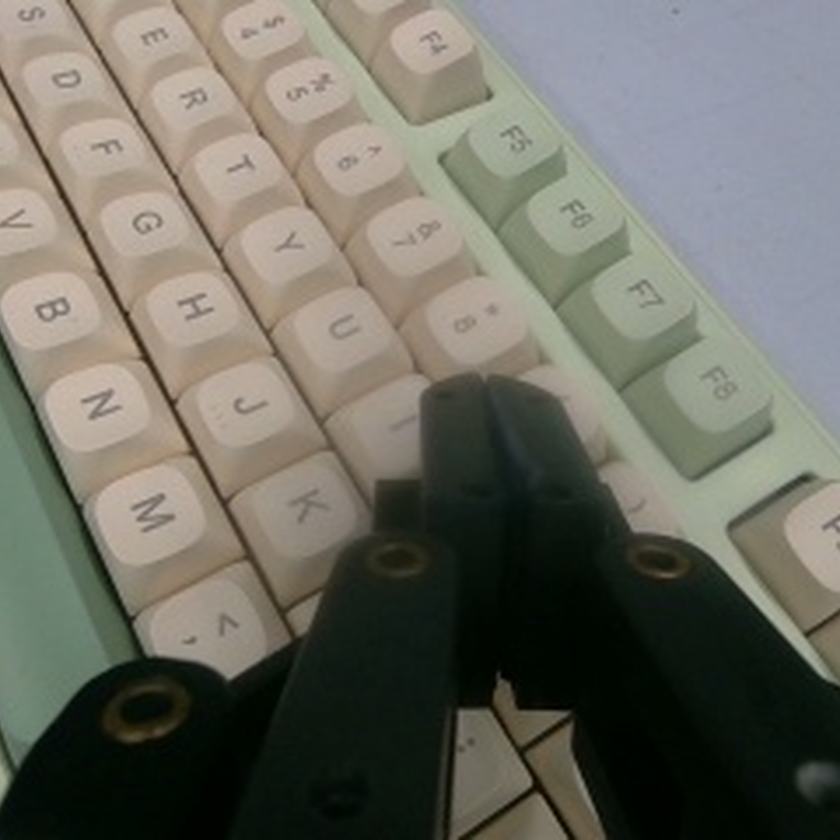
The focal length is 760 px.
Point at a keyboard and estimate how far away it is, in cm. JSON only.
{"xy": [141, 229], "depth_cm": 12.5}
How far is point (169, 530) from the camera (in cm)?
10.4
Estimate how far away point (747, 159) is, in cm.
20.6
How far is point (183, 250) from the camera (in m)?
0.125
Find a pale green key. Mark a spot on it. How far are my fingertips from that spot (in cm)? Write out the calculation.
Where the fingertips would meet: pixel (481, 464), depth ≈ 11.2 cm
Pale green key: pixel (698, 400), depth ≈ 11.8 cm
Ahead = object depth − fingertip depth = 11.8 − 11.2 = 0.6 cm
Right of the fingertips ≈ 3.4 cm
Down from the fingertips ≈ -0.9 cm
Straight-line distance = √(ahead² + right² + down²) = √(0.6² + 3.4² + (-0.9)²) = 3.6 cm
